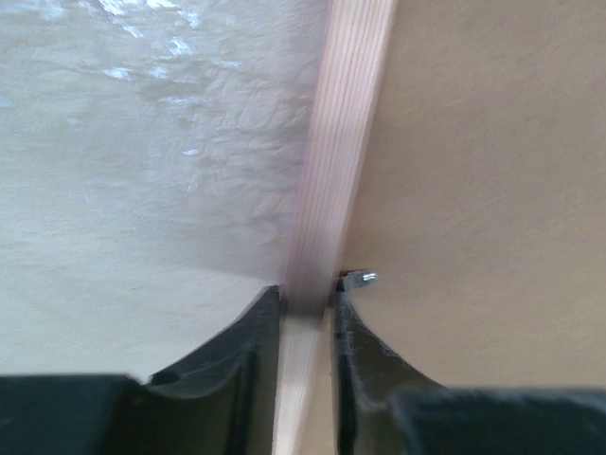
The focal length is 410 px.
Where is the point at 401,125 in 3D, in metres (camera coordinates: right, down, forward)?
(0.031, -0.032, 0.128)

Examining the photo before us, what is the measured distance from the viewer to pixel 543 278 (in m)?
0.156

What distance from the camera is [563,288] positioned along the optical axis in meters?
0.158

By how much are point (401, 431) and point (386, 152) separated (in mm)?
110

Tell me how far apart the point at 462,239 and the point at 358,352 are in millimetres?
79

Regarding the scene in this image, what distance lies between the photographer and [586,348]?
0.175 m

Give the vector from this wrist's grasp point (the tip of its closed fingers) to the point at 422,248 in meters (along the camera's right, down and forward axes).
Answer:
(0.045, -0.017, 0.001)

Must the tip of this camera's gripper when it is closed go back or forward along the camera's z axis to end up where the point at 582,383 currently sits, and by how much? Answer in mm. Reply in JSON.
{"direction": "forward", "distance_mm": 38}

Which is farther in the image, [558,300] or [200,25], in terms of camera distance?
[558,300]

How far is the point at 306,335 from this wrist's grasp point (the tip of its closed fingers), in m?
0.026

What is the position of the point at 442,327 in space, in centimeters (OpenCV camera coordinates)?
(5.8, 4.2, 16.8)

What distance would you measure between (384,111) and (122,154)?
8.5cm

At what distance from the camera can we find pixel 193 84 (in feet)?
0.407

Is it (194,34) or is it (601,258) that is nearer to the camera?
(194,34)

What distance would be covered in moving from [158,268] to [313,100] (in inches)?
3.35

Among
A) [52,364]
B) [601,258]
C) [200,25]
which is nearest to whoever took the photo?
[200,25]

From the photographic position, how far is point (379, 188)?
138 mm

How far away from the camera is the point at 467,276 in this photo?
155mm

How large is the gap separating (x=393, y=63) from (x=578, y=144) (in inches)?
2.70

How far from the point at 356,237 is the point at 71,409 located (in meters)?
0.122

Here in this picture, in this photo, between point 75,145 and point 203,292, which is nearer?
point 75,145

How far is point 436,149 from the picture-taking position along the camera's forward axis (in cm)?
13.1

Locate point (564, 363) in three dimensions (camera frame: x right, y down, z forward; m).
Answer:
(0.120, 0.063, 0.180)

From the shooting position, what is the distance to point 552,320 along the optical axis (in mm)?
166

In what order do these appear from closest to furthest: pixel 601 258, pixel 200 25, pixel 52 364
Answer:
pixel 200 25
pixel 601 258
pixel 52 364

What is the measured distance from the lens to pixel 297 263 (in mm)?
149

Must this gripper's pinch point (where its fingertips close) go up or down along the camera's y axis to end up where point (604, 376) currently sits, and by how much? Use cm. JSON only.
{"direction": "down", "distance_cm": 4.6}
